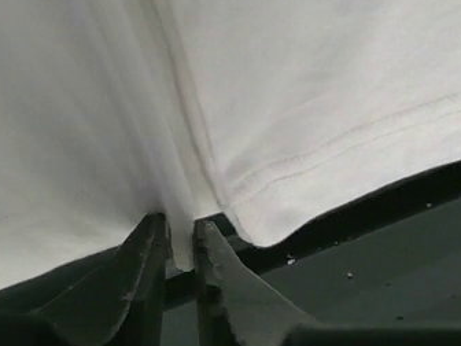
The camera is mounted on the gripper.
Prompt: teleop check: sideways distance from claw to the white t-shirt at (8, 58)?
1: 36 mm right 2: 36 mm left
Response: 2

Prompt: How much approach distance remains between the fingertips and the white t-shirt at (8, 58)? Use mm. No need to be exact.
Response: 8 mm.

